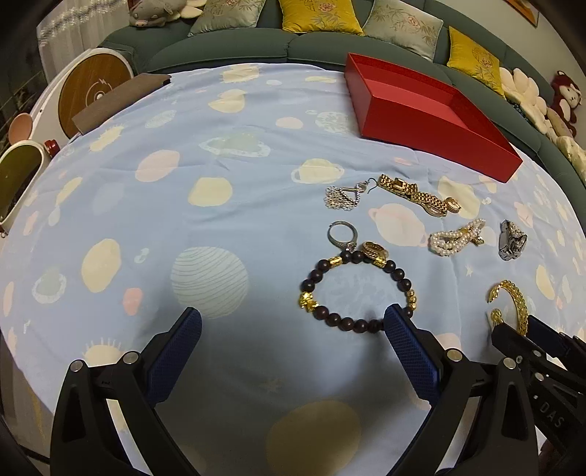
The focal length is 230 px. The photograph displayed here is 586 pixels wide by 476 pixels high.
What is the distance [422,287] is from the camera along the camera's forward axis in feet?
0.435

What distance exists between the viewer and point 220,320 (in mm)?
118

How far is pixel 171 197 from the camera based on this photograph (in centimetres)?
15.9

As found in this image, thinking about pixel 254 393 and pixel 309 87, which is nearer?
pixel 254 393

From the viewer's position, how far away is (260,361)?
10.8 centimetres

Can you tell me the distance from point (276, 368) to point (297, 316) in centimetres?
3.2

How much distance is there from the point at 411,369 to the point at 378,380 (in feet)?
0.120

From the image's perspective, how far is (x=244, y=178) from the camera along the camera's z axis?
0.564ft

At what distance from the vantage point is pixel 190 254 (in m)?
0.136

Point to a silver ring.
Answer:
[342,234]

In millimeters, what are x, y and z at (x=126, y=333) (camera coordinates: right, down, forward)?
(-106, 55, 106)

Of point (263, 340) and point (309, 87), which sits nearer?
point (263, 340)

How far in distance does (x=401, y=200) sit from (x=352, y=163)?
5.5 centimetres

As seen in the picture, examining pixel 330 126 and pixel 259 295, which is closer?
pixel 259 295

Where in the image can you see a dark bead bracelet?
(344, 322)

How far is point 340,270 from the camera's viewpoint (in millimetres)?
139

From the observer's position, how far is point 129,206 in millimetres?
155

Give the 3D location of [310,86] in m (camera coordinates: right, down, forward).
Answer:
(0.024, -0.241, 0.281)

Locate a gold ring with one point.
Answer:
(375, 251)

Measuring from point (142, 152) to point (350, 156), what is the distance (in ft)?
0.717
